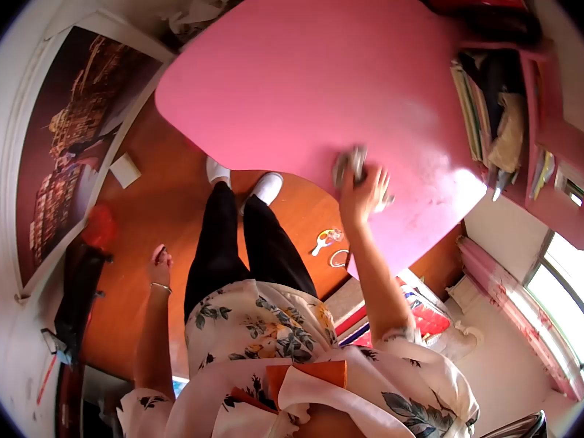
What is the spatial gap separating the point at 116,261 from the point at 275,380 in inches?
50.97

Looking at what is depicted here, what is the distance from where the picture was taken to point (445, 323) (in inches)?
79.48

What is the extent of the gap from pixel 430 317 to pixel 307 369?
203.6 centimetres

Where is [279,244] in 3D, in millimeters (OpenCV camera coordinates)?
(-40, 84, 733)

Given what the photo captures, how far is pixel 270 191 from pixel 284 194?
3.74 inches

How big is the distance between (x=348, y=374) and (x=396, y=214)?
419mm

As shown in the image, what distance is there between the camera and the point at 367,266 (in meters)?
0.383

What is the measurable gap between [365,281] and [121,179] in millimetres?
1024

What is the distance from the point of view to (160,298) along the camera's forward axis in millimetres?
398

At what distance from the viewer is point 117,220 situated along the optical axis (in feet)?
2.985

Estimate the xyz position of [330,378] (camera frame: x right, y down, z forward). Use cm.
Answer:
(3.7, 15.4, 17.5)

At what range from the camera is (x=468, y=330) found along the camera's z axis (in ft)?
6.474

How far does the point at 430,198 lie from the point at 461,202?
16.9 centimetres

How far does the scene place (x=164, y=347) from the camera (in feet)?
1.139

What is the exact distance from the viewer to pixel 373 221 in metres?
0.504

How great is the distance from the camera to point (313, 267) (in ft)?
4.855

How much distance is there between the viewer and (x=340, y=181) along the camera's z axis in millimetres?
412

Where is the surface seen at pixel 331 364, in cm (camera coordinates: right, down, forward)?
(3.9, 14.3, 18.6)
